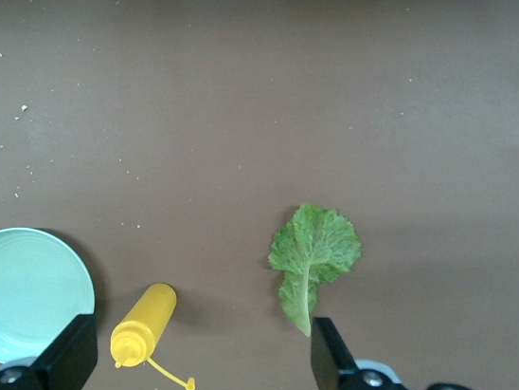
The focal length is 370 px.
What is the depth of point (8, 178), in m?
0.514
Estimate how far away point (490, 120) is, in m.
0.495
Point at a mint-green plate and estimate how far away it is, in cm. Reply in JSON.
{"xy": [22, 284], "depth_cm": 52.1}
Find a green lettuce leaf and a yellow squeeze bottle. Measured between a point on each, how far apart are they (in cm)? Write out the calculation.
Green lettuce leaf: pixel (316, 247), depth ≈ 49.5 cm
Yellow squeeze bottle: pixel (135, 337), depth ≈ 37.6 cm
Difference across the image ≈ 22.6 cm
Depth difference = 49.5 - 37.6 = 11.9 cm
Straight-line distance = √(difference across the image² + depth difference²) = √(22.6² + 11.9²) = 25.5 cm
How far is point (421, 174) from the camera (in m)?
0.503
